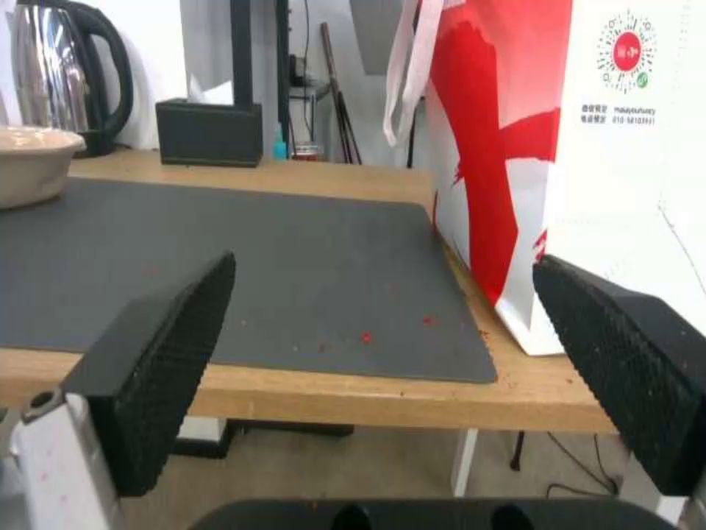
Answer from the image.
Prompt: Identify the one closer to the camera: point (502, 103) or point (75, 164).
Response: Point (502, 103)

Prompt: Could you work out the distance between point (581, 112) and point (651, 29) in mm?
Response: 63 mm

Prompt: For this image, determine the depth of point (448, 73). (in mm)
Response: 336 mm

